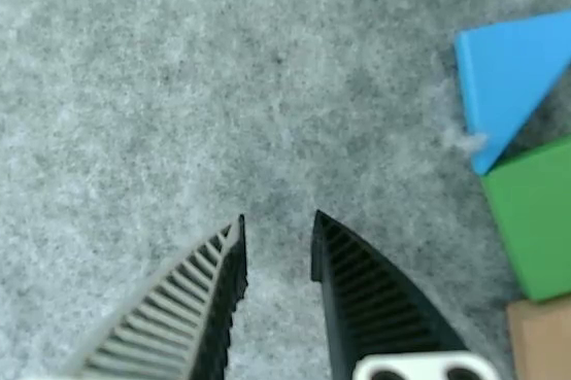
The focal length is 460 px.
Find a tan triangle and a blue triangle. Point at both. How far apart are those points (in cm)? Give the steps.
Tan triangle: at (562, 335), depth ≈ 11.6 cm
Blue triangle: at (511, 62), depth ≈ 10.7 cm
Offset in the image plane ≈ 6.8 cm
Depth offset = 11.6 − 10.7 = 0.9 cm
Total distance = √(offset in the image plane² + depth offset²) = √(6.8² + 0.9²) = 6.9 cm
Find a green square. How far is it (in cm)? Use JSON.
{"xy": [558, 199], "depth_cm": 11.2}
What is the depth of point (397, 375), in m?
0.074
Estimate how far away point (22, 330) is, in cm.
14.1
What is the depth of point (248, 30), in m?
0.121
